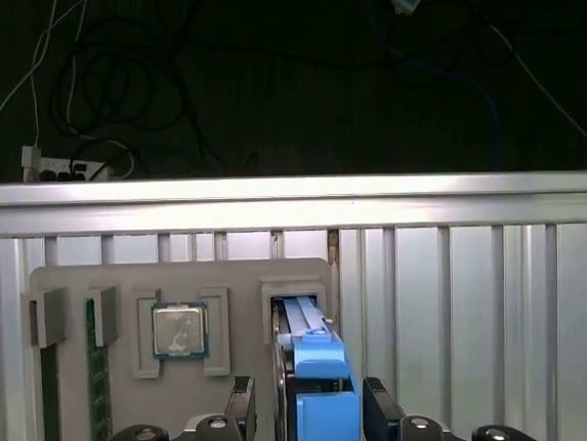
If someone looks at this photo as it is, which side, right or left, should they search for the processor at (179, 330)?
Left.
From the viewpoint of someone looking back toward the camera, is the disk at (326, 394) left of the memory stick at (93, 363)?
Yes.
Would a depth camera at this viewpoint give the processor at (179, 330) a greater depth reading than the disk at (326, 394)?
Yes.
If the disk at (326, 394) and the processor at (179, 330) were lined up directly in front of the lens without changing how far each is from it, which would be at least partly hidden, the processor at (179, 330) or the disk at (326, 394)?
The processor.
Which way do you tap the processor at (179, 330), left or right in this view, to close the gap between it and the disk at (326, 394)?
Right.
